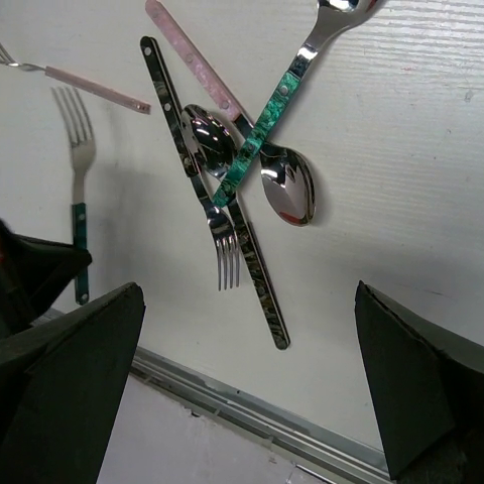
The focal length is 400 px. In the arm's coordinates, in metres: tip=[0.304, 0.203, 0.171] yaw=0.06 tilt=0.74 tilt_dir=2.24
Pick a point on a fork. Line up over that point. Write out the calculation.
Fork: pixel (74, 111)
Going straight down, the gripper lands at: (359, 213)
Gap right in the image ≈ -0.282 m
Gap up in the image ≈ 0.072 m
Image right, in the arm's axes = (cos(yaw), sin(yaw)) = (cos(0.06), sin(0.06)) = (0.998, 0.060)
Image up, in the arm's axes = (-sin(yaw), cos(yaw)) = (-0.060, 0.998)
Move = gap right * image right + gap up * image up = -0.282 * (0.998, 0.060) + 0.072 * (-0.060, 0.998) = (-0.286, 0.055) m
Goal = tip + move = (0.304, 0.203) + (-0.286, 0.055) = (0.018, 0.258) m
Length of the move = sqrt((-0.286)^2 + 0.055^2) = 0.291 m
Lined up already (within 0.02 m)? 0.291 >= 0.02, so no
